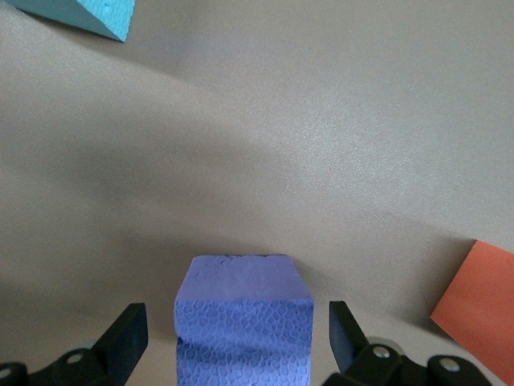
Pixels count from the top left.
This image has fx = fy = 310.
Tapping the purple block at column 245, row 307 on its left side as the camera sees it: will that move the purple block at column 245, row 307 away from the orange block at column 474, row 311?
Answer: no
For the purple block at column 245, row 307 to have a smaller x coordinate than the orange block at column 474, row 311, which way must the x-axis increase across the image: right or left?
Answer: right
